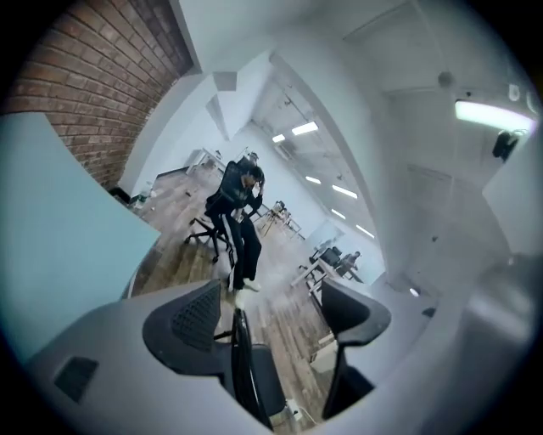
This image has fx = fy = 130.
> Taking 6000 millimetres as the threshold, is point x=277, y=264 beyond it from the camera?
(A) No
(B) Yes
(A) No
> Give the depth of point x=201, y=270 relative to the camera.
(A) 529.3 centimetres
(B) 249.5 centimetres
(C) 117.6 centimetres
(C) 117.6 centimetres
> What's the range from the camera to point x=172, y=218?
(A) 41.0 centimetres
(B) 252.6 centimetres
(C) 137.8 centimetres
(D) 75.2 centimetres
(C) 137.8 centimetres
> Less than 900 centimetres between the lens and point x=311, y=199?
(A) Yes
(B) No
(A) Yes
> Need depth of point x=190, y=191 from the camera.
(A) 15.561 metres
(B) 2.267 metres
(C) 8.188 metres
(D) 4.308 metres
(B) 2.267 metres
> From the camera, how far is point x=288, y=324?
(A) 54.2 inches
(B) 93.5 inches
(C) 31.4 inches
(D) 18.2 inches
(A) 54.2 inches
